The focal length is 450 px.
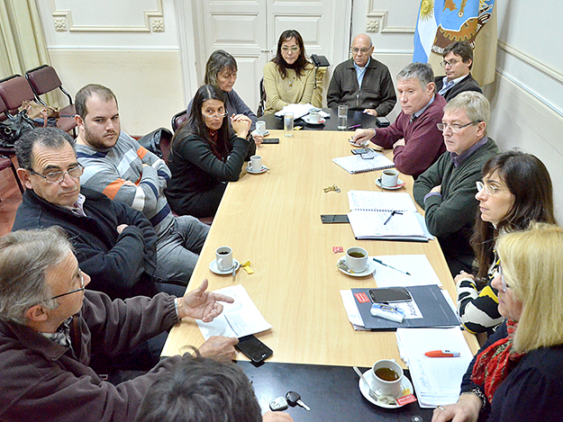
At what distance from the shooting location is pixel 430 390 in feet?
4.04

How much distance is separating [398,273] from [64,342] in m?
1.14

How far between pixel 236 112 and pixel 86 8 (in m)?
2.39

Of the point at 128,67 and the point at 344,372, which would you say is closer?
the point at 344,372

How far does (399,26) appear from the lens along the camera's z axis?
4660 millimetres

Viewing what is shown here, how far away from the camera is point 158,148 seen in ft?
9.29

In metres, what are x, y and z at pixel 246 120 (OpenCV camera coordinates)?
(-0.21, -0.54, 2.67)

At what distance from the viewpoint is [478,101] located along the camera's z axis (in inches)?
83.3

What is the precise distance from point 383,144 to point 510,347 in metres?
2.00

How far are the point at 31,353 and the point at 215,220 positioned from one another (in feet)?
3.54

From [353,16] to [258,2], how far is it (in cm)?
102

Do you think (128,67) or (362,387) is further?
(128,67)

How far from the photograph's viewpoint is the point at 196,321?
4.85 feet

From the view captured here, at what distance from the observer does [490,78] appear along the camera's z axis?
12.0 feet

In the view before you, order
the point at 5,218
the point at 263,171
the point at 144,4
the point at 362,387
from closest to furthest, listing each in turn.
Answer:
the point at 362,387 → the point at 263,171 → the point at 5,218 → the point at 144,4

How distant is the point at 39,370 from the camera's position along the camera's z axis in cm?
107

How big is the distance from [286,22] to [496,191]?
3.85 meters

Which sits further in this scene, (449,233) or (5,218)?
(5,218)

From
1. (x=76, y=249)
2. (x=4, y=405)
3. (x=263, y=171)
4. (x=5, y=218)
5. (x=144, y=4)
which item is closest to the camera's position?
(x=4, y=405)

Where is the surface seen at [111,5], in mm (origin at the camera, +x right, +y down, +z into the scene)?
(-1789, -2159, 4716)

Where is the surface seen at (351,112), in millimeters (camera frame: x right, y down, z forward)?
(602, -848, 3853)

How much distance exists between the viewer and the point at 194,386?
2.48 feet

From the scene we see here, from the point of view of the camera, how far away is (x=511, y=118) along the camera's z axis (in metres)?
3.32
